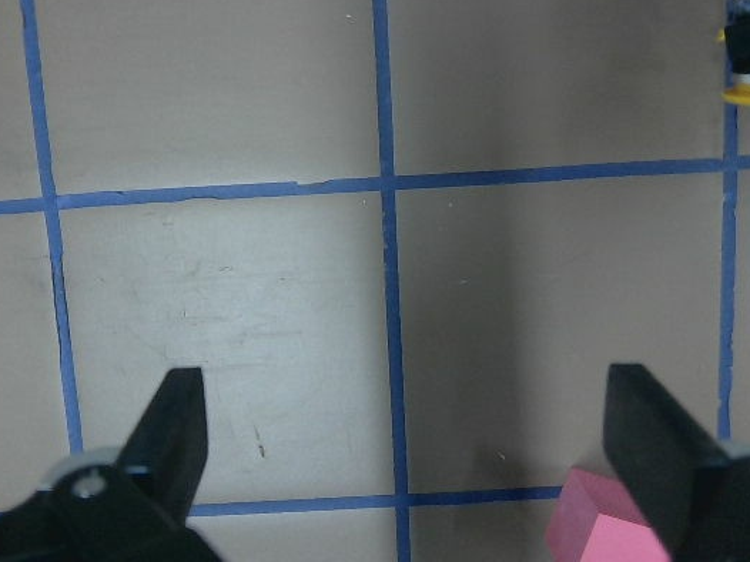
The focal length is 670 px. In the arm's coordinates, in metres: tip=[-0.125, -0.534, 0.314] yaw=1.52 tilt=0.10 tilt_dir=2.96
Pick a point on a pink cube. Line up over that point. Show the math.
Pink cube: at (596, 525)
Spot straight below the gripper: (378, 225)
Gap right in the image ≈ 0.138 m
Gap up in the image ≈ -0.191 m
Image right, in the arm's axes = (cos(yaw), sin(yaw)) = (cos(1.52), sin(1.52)) = (0.051, 0.999)
Image up, in the arm's axes = (-sin(yaw), cos(yaw)) = (-0.999, 0.051)
Move = gap right * image right + gap up * image up = 0.138 * (0.051, 0.999) + (-0.191) * (-0.999, 0.051) = (0.198, 0.128) m
Target = tip + move = (-0.125, -0.534) + (0.198, 0.128) = (0.073, -0.406) m
Distance to move = sqrt(0.198^2 + 0.128^2) = 0.236 m
Lined up to begin with (within 0.02 m)? 0.236 >= 0.02, so no
